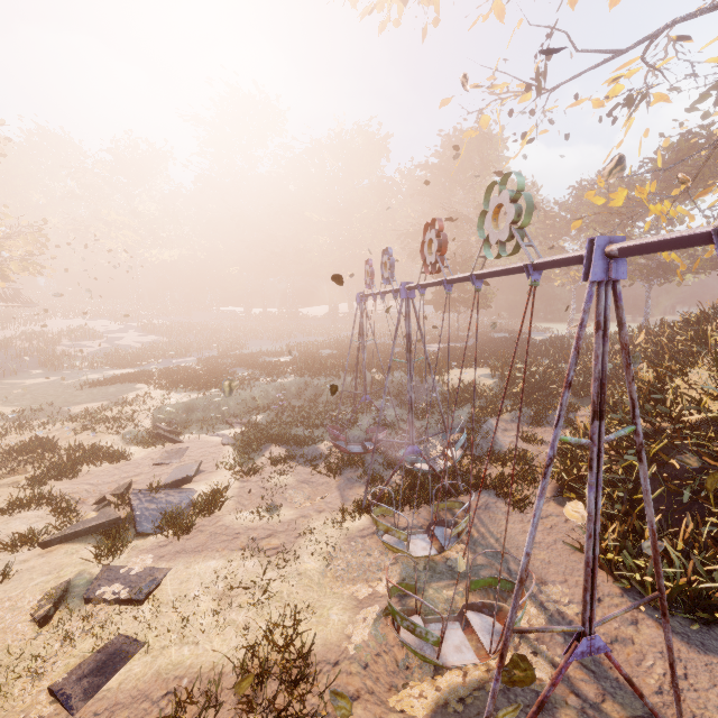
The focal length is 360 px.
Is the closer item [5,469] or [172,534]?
[172,534]

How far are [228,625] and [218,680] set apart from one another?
1.08 m

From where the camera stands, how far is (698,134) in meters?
29.0

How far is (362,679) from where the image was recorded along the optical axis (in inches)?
225

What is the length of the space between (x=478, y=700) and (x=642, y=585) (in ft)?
12.6

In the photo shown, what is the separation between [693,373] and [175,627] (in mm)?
14364

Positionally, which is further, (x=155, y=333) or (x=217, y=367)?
(x=155, y=333)

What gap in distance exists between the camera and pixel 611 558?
24.2 feet

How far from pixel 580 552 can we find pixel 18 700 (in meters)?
10.3

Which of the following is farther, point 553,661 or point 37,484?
point 37,484

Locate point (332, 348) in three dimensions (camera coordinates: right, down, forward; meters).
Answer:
(-2.87, -1.16, 39.06)

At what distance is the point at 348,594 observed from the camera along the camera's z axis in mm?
7605

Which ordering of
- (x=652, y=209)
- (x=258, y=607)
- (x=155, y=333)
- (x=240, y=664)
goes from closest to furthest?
1. (x=240, y=664)
2. (x=258, y=607)
3. (x=652, y=209)
4. (x=155, y=333)

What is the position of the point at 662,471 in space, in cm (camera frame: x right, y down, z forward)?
(755, 280, 893)

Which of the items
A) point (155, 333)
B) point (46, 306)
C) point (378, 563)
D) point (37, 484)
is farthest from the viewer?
point (46, 306)

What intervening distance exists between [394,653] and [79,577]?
23.5 feet

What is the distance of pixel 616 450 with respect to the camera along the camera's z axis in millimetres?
9711

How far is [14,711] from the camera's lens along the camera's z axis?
5.36 m

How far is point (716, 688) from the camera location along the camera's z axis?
5145 millimetres

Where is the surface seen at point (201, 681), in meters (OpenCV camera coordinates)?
(-2.48, 5.08, 5.66)

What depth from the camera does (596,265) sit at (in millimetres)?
3492

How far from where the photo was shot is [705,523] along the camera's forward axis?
8055 millimetres

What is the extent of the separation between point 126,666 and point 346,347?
1318 inches
